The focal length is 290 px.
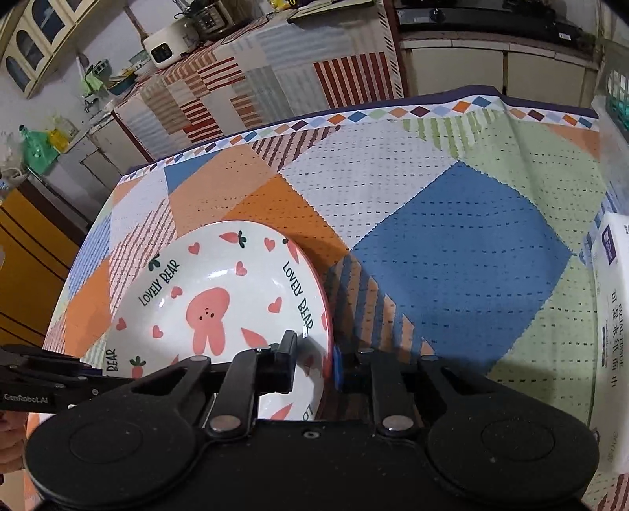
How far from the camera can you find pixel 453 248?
0.172 meters

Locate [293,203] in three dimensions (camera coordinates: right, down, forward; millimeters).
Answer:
(-14, -59, 244)

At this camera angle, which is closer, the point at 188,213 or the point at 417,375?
the point at 417,375

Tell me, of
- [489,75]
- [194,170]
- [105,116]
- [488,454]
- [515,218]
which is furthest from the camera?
[105,116]

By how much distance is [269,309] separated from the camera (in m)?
0.186

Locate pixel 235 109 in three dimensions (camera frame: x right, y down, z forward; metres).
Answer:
(-0.308, -0.681, 1.049)

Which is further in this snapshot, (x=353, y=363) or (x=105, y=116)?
(x=105, y=116)

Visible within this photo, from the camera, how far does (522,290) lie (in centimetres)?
14.1

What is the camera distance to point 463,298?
6.11 inches

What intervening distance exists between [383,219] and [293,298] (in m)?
0.087

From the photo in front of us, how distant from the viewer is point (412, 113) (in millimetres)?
252

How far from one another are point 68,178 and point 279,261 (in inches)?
98.74

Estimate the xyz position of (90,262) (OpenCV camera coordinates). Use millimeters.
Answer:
(-336, -17, 356)

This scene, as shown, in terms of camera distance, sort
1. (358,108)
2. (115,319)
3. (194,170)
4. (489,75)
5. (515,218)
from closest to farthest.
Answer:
(515,218) → (115,319) → (358,108) → (194,170) → (489,75)

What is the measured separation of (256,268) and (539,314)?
186 millimetres

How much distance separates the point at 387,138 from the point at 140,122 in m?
1.446

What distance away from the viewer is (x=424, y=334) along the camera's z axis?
0.509 ft

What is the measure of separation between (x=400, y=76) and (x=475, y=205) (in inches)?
35.05

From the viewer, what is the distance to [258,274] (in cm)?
19.9

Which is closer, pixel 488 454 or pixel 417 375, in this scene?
pixel 488 454

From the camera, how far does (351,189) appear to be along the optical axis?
22.8cm

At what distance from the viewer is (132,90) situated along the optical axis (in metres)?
1.130

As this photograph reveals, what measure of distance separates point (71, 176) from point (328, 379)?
2.552 meters
